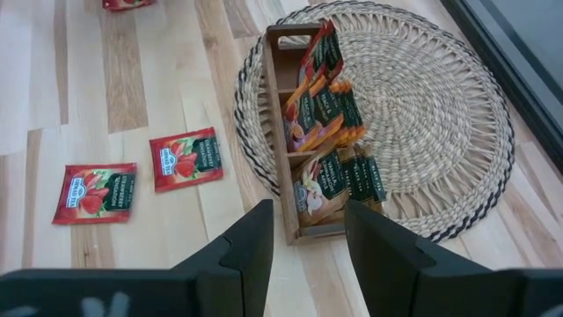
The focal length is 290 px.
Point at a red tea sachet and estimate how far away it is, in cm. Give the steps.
Position in the image: (97, 193)
Edges: (61, 195), (133, 192)
Span in pixels = sqrt((133 - 61)^2 + (195 - 192)^2) = 72 px
Actual span: about 7.5 cm
Distance = focal length * actual span / span in pixels = 290 * 7.5 / 72 = 30.2 cm
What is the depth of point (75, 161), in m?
0.319
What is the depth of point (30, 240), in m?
0.283
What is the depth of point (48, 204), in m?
0.299
